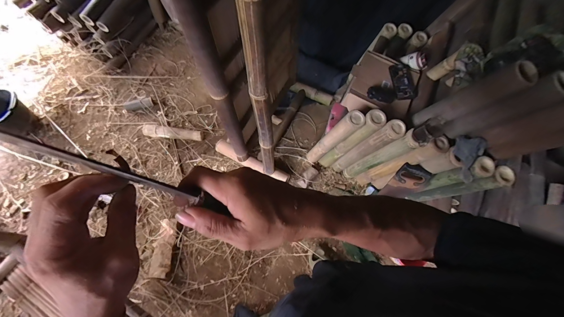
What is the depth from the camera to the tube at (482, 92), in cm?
83.9
